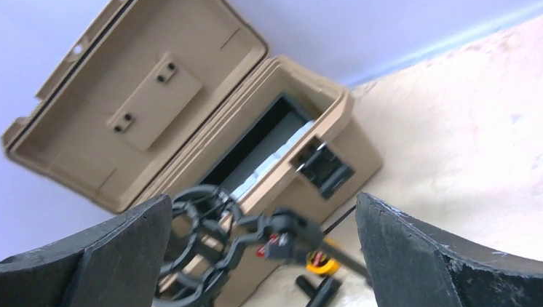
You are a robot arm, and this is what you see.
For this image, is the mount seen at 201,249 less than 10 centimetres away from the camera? no
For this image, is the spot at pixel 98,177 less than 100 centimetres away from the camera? yes
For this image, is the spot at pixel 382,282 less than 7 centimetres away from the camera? no
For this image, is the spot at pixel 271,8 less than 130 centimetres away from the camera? yes
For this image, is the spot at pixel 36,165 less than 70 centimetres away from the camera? yes
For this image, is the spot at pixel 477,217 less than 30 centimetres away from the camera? no
